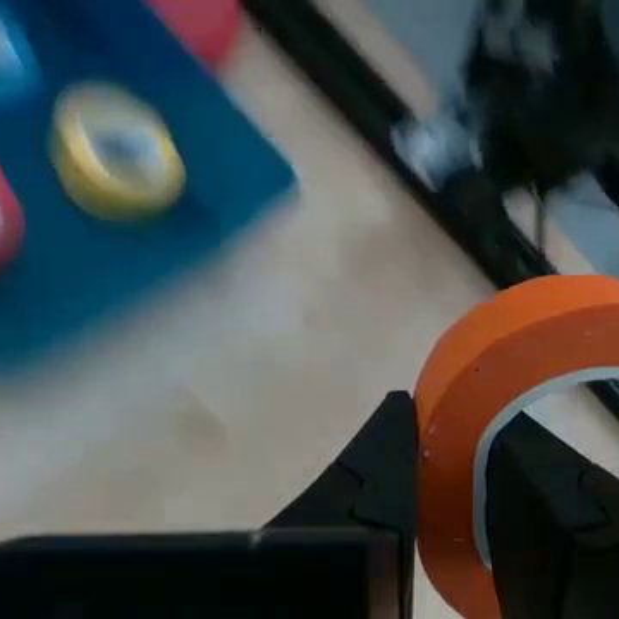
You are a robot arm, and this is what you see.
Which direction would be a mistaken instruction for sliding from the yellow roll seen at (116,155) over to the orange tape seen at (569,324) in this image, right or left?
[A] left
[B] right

A

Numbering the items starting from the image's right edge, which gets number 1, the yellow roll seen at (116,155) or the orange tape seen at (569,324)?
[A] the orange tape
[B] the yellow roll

A

